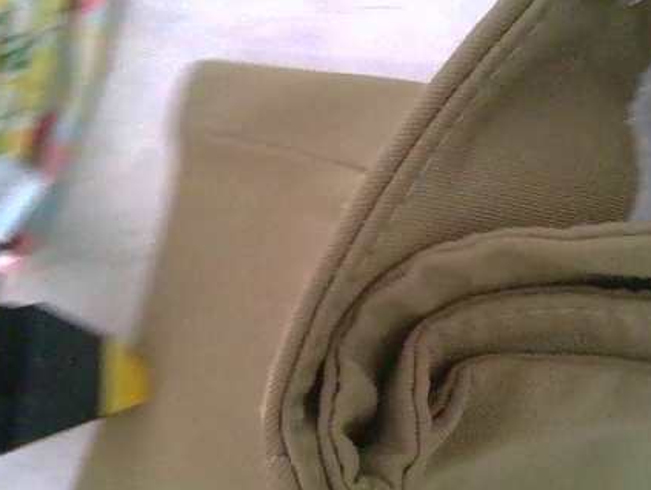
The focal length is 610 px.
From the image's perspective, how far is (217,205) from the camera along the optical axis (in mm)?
310

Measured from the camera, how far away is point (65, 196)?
14.45 inches

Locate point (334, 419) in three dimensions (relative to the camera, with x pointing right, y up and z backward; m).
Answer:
(0.001, -0.022, -0.075)

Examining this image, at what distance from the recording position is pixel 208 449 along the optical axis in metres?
0.276

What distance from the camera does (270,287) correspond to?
28.3 cm

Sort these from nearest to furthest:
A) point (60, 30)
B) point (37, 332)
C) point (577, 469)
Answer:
point (577, 469) < point (37, 332) < point (60, 30)

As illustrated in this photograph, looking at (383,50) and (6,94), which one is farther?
(6,94)

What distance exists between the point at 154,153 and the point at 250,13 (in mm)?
91

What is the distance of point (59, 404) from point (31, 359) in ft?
0.072

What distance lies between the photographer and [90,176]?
0.361 meters

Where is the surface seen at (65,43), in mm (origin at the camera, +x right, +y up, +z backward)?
(-149, 114, -361)

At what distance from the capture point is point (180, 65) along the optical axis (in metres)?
0.349

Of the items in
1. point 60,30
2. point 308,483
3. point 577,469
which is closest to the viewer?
point 308,483

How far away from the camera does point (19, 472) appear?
0.329 m

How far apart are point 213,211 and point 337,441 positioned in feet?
0.812

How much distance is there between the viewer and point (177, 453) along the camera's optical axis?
0.283m

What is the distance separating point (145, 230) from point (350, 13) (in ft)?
0.503

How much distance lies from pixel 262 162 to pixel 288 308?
7.7 centimetres

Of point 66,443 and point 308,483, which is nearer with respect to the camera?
point 308,483

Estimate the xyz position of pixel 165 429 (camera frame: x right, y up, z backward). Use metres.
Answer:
(-0.078, -0.090, -0.290)

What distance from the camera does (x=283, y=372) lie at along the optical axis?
0.073 metres

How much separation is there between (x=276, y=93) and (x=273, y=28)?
0.125ft

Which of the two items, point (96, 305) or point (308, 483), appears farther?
point (96, 305)
